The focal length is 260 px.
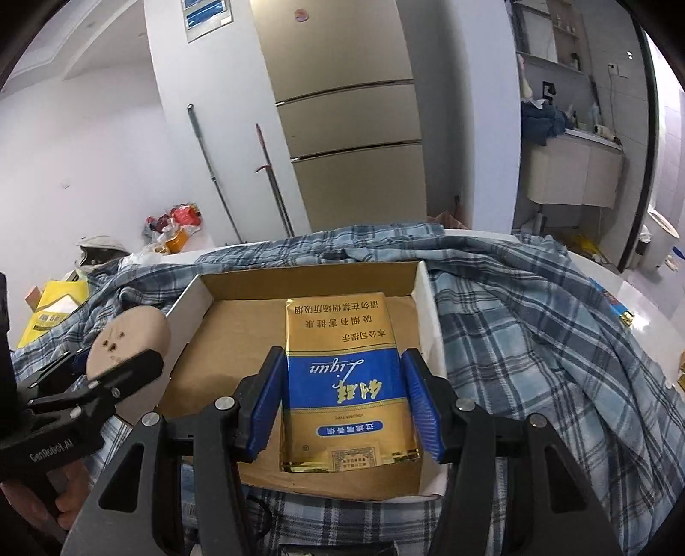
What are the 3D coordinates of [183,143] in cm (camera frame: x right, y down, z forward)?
(-106.4, -95.9, 133.7)

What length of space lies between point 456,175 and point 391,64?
736 mm

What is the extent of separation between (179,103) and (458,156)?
5.654 ft

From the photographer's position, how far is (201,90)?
1.104 m

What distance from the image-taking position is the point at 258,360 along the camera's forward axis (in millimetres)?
216

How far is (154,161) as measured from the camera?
2241 mm

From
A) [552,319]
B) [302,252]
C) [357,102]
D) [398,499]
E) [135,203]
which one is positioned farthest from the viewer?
[135,203]

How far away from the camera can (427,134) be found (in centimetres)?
124.2

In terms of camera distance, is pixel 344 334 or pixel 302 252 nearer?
pixel 344 334

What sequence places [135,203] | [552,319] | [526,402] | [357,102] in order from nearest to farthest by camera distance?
[526,402]
[552,319]
[357,102]
[135,203]

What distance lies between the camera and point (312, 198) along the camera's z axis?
3.529ft

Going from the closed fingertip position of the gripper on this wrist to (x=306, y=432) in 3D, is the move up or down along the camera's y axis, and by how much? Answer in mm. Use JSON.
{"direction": "down", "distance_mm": 21}

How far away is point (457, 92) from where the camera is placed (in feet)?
2.906

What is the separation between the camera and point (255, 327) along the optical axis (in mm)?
247

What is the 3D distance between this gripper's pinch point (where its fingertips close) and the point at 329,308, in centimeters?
2.6

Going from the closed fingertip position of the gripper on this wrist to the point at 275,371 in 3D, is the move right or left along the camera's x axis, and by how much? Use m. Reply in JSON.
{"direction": "left", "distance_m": 0.027}

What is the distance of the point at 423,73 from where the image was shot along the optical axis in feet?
3.335

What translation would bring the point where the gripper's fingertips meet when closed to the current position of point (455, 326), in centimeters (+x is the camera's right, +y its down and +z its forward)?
(9.6, -0.2, 7.9)

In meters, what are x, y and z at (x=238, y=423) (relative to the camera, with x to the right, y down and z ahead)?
(-0.032, 0.043, 0.070)

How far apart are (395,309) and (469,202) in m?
1.156

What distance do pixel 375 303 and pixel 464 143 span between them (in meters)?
1.248

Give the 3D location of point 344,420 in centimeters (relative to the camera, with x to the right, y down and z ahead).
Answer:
(0.1, 5.3, 9.5)

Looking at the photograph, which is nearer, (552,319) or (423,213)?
(552,319)

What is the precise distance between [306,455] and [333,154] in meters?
1.035

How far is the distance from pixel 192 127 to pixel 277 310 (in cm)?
169.8

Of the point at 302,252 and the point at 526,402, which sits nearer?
the point at 526,402

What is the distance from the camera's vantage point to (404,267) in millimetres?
228
